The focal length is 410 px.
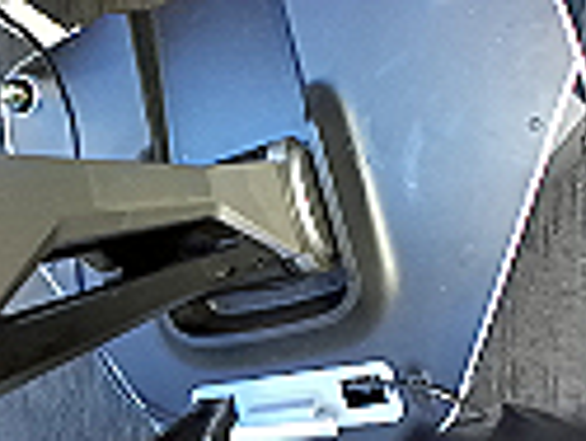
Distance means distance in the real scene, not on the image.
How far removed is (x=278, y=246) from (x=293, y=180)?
6.3 centimetres

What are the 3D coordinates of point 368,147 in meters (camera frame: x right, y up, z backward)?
(0.074, 0.071, -0.402)

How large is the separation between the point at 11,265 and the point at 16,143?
0.526m

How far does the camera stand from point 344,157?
0.409 meters

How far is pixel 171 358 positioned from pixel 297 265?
0.725ft

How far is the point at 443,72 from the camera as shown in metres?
0.382

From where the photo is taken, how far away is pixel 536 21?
1.173ft

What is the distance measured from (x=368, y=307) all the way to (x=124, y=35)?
0.436 metres

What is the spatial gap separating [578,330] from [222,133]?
596mm

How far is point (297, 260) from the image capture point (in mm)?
347

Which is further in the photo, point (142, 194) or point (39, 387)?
point (39, 387)

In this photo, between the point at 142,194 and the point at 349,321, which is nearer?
the point at 142,194

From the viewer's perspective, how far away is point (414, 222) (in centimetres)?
38.7

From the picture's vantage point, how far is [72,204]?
15.9 centimetres

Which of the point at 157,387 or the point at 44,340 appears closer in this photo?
the point at 44,340

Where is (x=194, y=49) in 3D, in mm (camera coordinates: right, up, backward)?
(-124, 215, -516)

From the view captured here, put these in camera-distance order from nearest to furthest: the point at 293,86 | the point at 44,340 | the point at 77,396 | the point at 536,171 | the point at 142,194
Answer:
the point at 44,340, the point at 142,194, the point at 536,171, the point at 293,86, the point at 77,396

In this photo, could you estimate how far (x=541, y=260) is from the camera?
2.025 feet

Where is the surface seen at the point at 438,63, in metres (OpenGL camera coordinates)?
(0.136, 0.147, -0.384)

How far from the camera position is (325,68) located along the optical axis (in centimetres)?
41.9

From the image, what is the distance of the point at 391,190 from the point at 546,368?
464 mm

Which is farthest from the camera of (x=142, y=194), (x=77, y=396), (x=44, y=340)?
(x=77, y=396)

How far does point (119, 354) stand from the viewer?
495 millimetres
